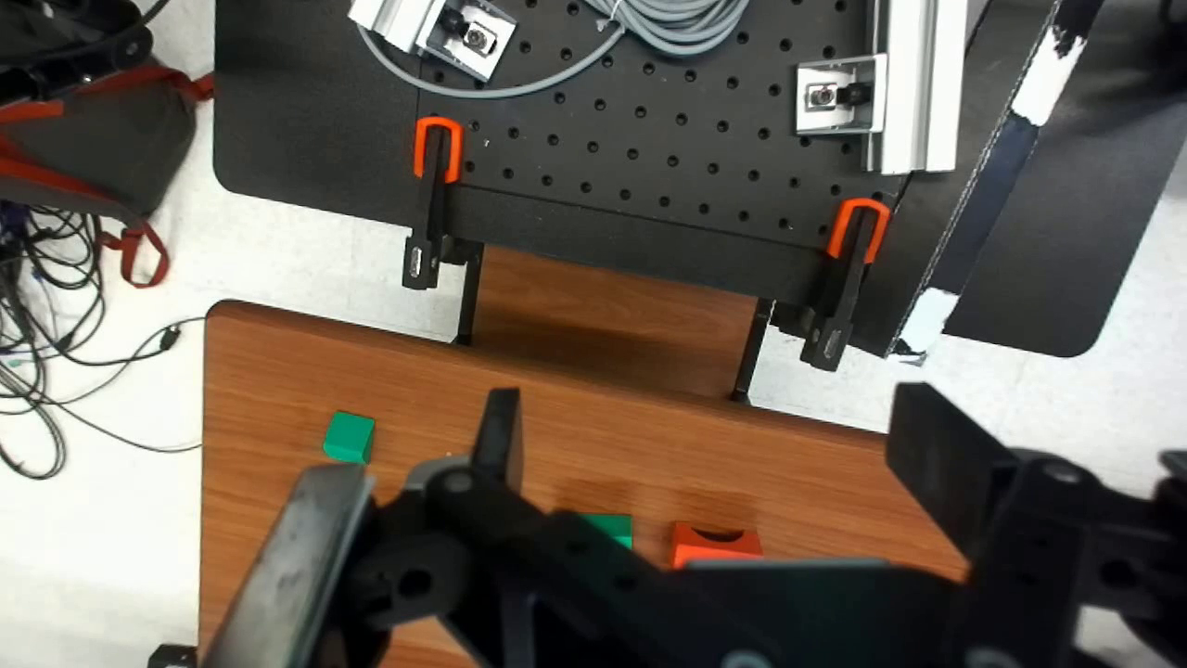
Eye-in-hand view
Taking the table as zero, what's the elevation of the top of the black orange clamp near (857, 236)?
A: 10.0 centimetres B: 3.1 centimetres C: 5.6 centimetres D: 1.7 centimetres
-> B
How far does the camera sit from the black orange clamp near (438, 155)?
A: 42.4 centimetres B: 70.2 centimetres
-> A
